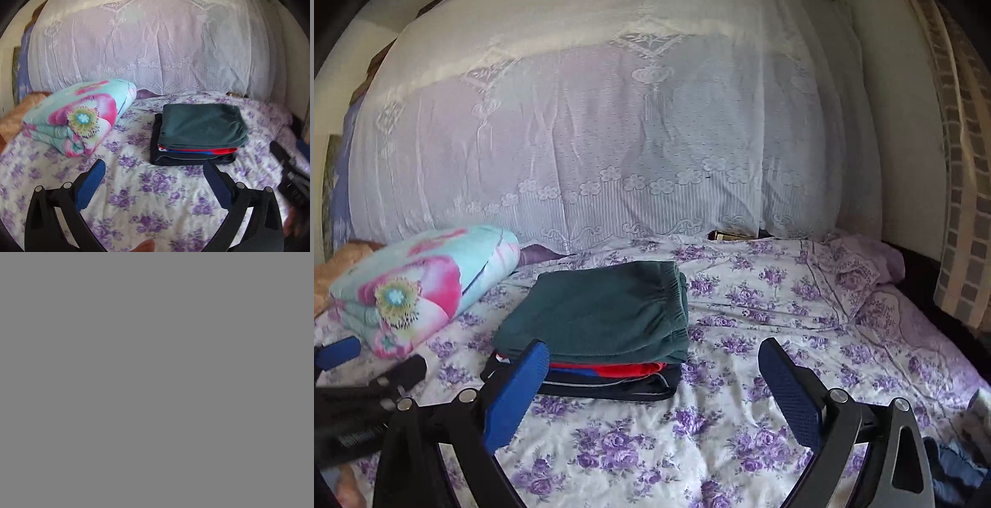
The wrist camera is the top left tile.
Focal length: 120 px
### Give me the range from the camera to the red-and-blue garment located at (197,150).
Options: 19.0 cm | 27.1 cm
27.1 cm

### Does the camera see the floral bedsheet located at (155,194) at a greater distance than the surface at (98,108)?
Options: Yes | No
No

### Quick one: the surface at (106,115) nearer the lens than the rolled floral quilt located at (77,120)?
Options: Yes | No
No

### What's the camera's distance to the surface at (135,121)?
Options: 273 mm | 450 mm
450 mm

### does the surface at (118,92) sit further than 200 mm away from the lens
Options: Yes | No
Yes

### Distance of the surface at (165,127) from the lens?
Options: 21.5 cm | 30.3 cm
30.3 cm

